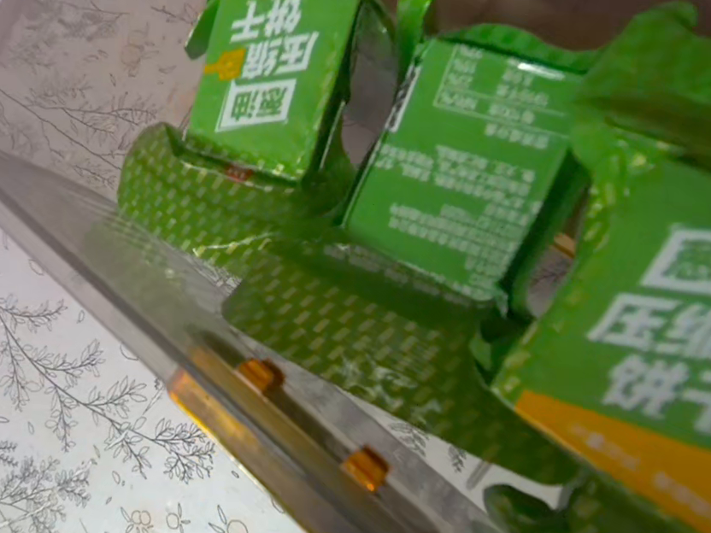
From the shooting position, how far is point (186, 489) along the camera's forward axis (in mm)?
221

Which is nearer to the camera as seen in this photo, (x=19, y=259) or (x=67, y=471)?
(x=67, y=471)

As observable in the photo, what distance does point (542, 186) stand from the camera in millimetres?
127

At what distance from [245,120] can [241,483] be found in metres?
0.141

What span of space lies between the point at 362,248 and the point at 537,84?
0.145ft

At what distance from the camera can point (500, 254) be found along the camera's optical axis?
128mm

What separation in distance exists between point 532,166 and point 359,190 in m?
0.033

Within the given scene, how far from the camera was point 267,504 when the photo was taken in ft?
0.713

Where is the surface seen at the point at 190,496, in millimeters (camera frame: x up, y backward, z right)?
(-87, -221, -66)

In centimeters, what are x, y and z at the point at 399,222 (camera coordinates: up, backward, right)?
(0.9, -13.2, 0.8)

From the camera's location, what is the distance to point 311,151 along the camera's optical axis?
0.130 meters

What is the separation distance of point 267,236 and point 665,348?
74 mm

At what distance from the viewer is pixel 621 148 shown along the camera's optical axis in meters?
0.105

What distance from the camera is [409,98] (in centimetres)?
13.5

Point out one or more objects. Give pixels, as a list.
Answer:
- pulled-out drawer (268,414)

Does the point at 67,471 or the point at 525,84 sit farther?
the point at 67,471

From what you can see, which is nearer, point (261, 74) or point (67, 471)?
point (261, 74)

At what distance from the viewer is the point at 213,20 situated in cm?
14.6
